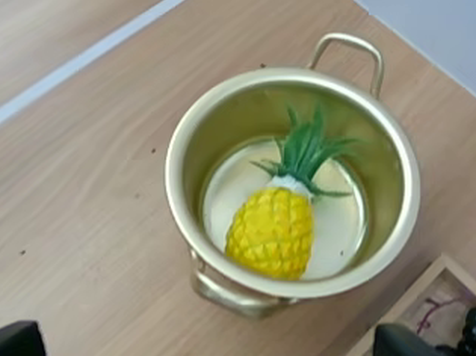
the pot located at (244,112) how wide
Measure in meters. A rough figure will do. 0.16 meters
